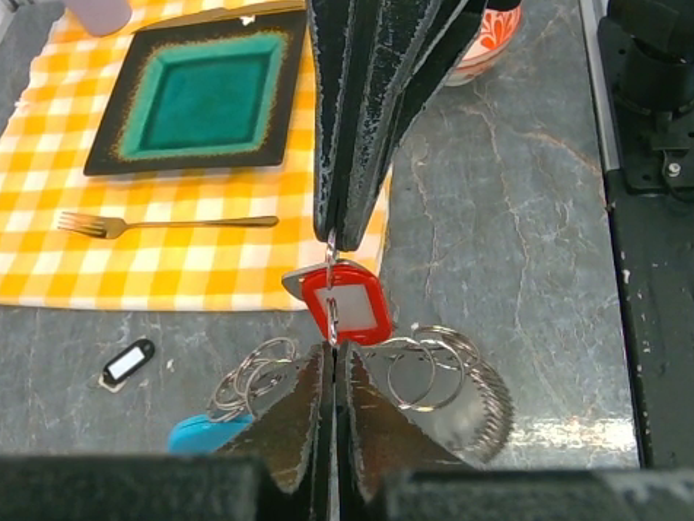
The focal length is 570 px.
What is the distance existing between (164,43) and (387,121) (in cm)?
59.5

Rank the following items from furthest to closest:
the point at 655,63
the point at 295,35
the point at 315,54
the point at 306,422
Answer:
1. the point at 295,35
2. the point at 655,63
3. the point at 315,54
4. the point at 306,422

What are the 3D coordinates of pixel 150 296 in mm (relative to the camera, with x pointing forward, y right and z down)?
(492, -170, 32)

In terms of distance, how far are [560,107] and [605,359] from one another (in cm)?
23.7

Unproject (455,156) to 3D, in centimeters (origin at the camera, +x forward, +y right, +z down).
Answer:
(51.2, 9.6, -9.1)

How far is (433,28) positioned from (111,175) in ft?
1.67

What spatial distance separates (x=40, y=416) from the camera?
1.526 feet

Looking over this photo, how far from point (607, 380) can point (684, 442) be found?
0.06 metres

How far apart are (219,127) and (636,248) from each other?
0.39 metres

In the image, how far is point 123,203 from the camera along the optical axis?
21.89 inches

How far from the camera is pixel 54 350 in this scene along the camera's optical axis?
1.620 ft

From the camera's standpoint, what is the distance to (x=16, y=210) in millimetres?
581

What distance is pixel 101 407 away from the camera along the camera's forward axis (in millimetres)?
458

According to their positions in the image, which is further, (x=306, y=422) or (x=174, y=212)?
(x=174, y=212)

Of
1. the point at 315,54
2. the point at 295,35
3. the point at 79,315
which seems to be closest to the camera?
the point at 315,54

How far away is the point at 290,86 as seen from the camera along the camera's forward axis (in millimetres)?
572

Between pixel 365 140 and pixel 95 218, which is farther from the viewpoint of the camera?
pixel 95 218

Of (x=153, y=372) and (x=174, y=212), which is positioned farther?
(x=174, y=212)

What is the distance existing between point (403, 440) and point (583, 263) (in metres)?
0.40

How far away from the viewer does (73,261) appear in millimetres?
531

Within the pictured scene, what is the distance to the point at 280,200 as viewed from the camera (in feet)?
1.71

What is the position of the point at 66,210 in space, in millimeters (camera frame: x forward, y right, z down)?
(566, -279, -49)

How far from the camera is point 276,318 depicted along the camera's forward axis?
46.7 cm
